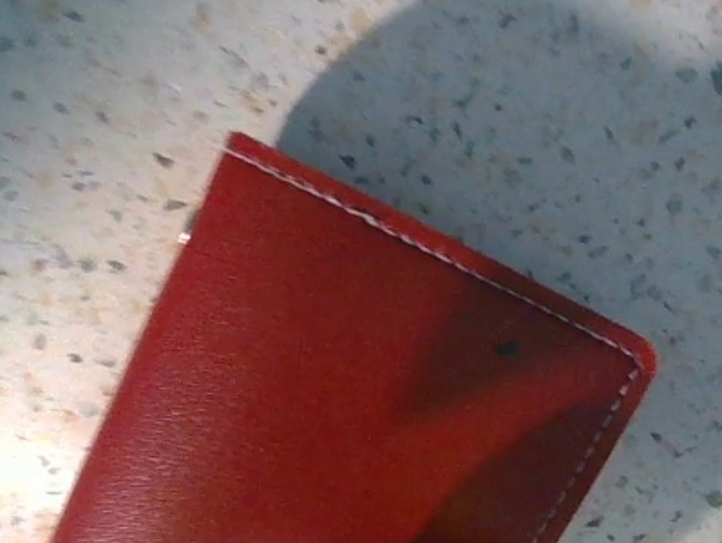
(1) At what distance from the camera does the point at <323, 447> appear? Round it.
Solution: About 11 centimeters
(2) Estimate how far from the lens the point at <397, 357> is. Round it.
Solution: About 11 centimeters
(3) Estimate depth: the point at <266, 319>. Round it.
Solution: About 11 centimeters
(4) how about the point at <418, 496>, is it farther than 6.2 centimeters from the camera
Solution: Yes
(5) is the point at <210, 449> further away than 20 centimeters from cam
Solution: No
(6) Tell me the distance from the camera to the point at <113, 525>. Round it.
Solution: About 11 centimeters
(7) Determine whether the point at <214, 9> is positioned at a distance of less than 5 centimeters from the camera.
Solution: No
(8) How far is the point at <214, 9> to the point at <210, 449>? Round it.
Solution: About 7 centimeters
